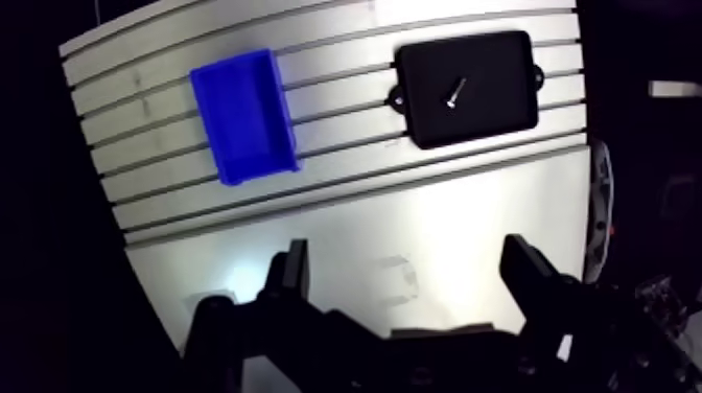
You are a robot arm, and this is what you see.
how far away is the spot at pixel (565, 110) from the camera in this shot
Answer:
The depth is 0.554 meters.
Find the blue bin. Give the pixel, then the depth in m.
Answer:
(248, 125), 0.546 meters
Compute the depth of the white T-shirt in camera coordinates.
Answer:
I can't answer that: there isn't a white T-shirt in the photo.
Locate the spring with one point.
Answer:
I can't find the spring in this picture.
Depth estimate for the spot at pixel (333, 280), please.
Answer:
Roughly 0.637 meters.
